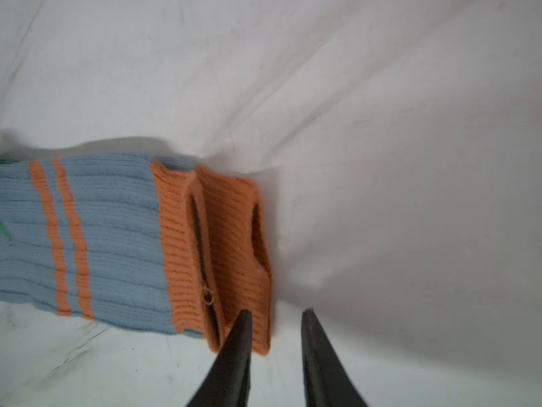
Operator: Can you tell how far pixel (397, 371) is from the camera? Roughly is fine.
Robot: 10 cm
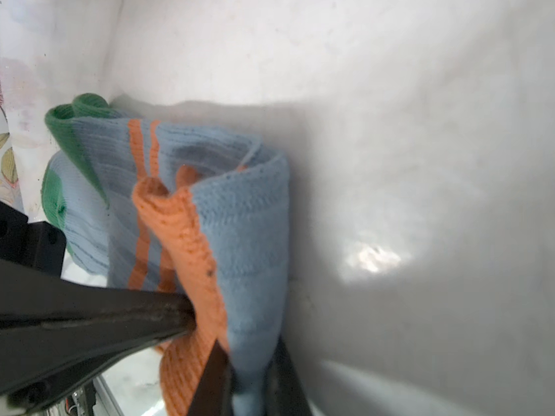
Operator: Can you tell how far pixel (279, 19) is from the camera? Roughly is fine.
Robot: 7 cm
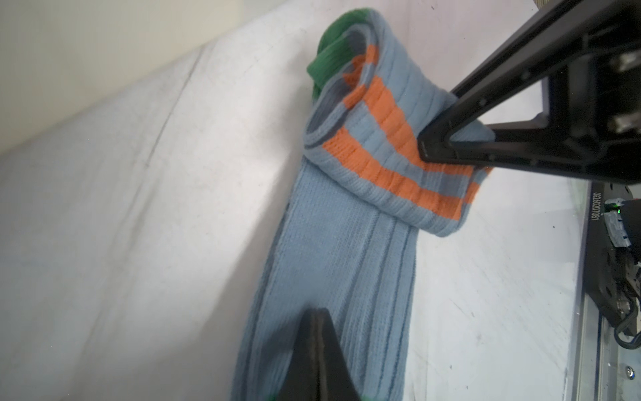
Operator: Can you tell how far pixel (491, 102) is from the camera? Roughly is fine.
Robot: 10 cm
